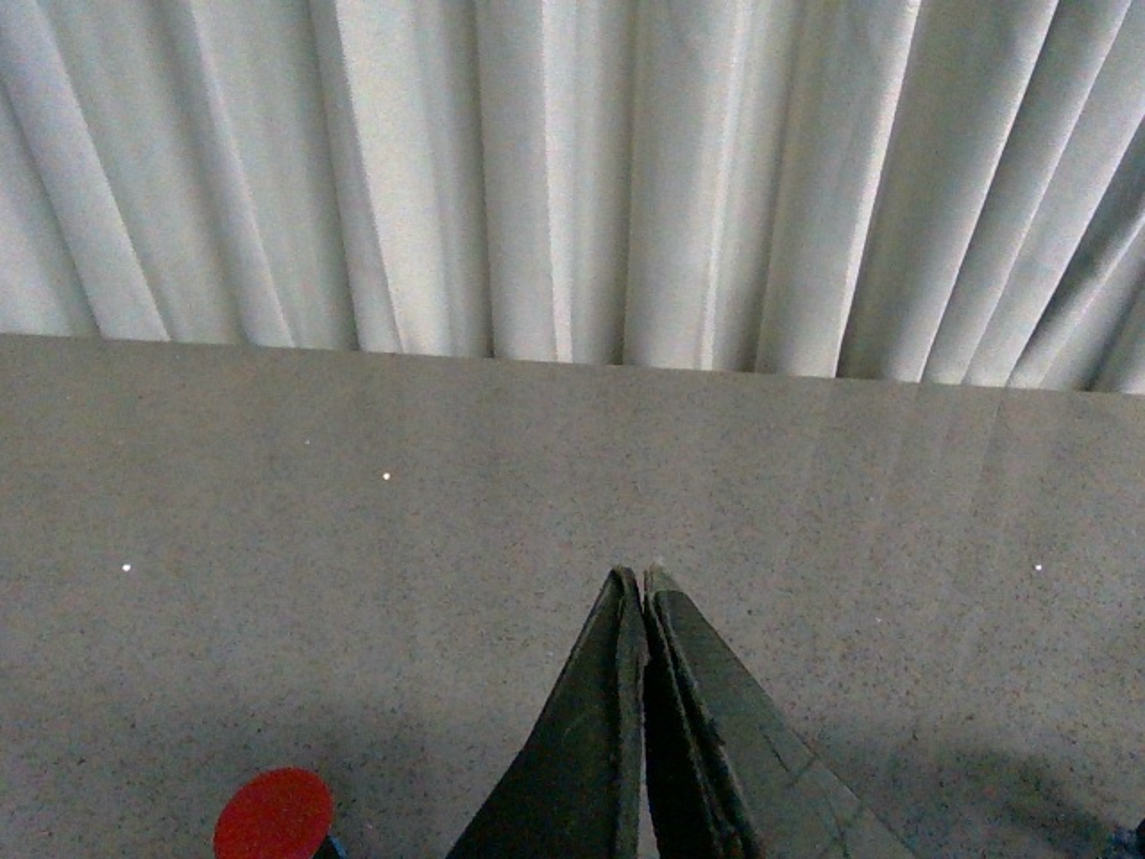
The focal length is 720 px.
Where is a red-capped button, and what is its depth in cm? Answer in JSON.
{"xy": [279, 815], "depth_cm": 19.9}
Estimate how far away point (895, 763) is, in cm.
33.7
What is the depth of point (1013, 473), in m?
0.557
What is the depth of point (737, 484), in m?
0.532
